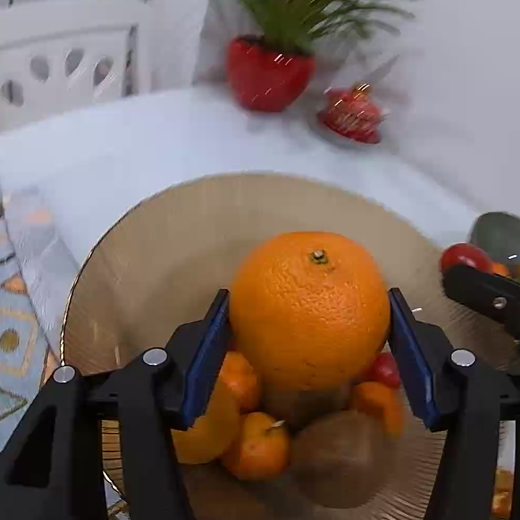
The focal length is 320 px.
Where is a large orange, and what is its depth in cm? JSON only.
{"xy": [310, 308], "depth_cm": 8.9}
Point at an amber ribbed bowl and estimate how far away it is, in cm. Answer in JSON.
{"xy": [150, 256], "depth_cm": 19.0}
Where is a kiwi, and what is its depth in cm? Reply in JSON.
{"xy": [339, 456], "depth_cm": 11.7}
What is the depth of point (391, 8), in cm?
46.7
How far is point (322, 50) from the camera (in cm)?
57.2
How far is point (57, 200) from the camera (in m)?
0.246
